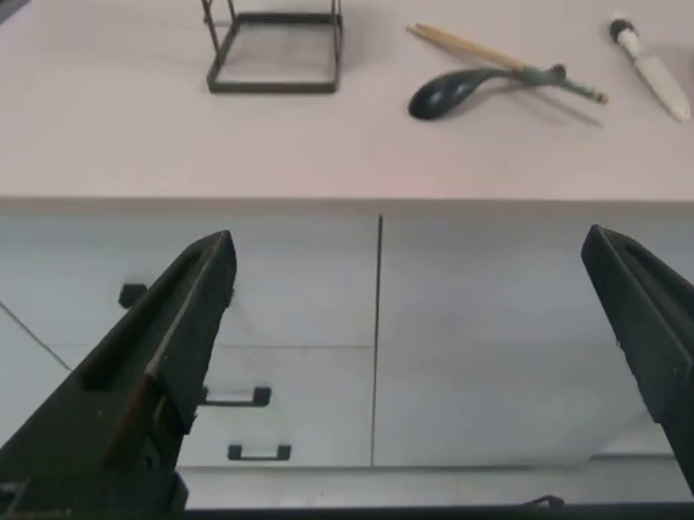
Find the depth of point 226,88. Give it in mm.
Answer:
Estimated at 423 mm.
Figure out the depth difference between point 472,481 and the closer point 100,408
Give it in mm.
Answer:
Roughly 856 mm.
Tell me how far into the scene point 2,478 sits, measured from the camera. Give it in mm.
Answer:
Roughly 67 mm.
